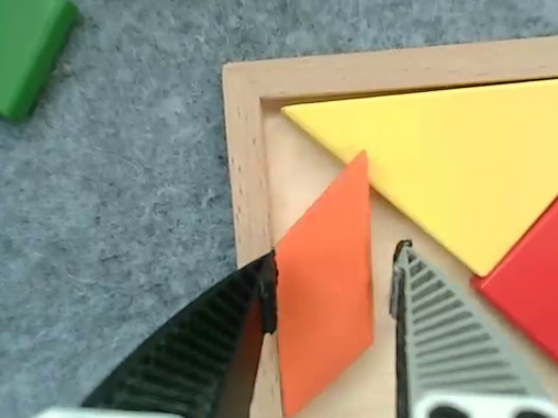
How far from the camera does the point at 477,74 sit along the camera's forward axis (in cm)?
12.3

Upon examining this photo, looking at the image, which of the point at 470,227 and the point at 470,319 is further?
the point at 470,227

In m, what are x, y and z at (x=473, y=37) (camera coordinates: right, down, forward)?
(0.052, -0.046, 0.130)

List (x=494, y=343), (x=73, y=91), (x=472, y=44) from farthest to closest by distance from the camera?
(x=73, y=91), (x=472, y=44), (x=494, y=343)

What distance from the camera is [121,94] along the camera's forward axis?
0.14 metres

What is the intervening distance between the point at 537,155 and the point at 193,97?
9.3 centimetres

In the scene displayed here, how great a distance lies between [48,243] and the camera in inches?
5.81

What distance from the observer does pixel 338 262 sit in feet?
0.41

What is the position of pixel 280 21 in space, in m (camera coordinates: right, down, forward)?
(0.000, -0.051, 0.135)

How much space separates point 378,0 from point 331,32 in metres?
0.01

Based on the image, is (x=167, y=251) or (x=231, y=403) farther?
(x=167, y=251)

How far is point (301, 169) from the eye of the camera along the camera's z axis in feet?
0.45

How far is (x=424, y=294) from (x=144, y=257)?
0.266 feet

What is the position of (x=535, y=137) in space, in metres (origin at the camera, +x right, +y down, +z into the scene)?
(0.065, -0.018, 0.122)

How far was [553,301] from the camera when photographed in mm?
126

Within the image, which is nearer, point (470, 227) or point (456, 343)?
point (456, 343)

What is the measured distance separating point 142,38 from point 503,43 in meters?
0.10

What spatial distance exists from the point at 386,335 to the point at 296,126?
0.06 meters

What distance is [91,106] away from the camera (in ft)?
0.47

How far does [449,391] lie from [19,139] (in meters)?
0.13

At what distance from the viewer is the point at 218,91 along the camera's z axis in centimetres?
13.9

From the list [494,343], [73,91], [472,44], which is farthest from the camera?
[73,91]

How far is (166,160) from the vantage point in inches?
5.59
